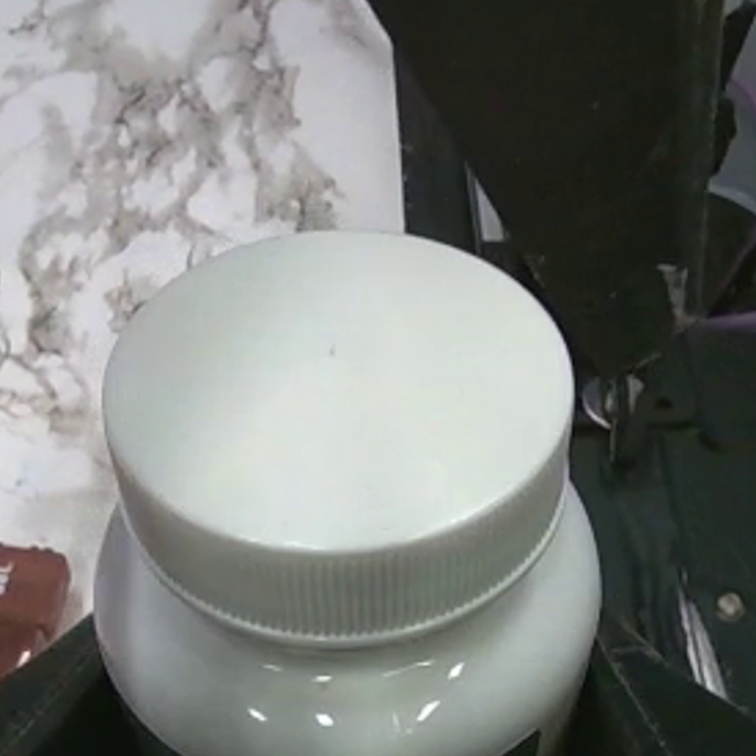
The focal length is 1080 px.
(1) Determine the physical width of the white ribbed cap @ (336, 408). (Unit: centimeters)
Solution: around 3.5 cm
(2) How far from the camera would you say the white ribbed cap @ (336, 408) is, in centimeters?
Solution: around 8.4 cm
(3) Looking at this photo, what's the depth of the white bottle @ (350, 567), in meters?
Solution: around 0.078 m
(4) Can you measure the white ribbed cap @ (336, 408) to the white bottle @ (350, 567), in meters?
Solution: around 0.014 m
